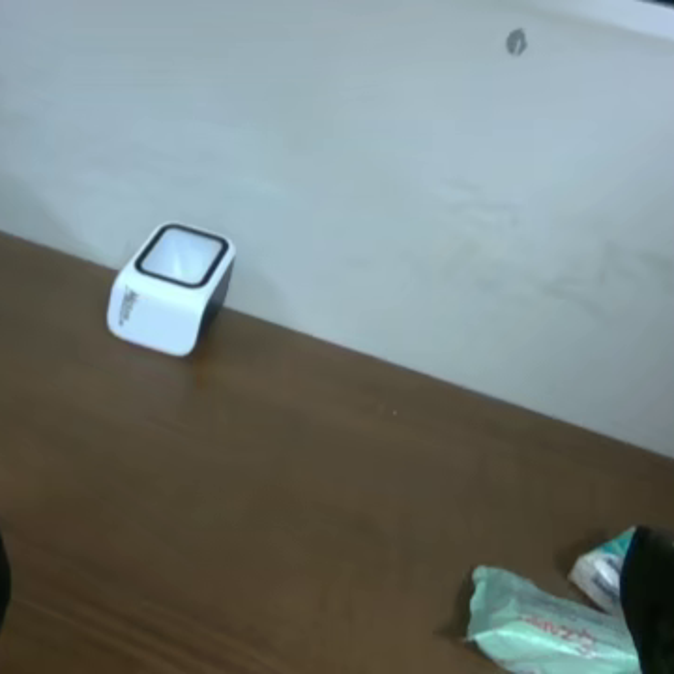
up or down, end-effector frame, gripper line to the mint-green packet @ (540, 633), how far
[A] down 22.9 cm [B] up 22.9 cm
A
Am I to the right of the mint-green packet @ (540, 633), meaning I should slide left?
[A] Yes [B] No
B
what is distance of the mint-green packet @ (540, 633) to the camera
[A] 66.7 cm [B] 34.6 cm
B
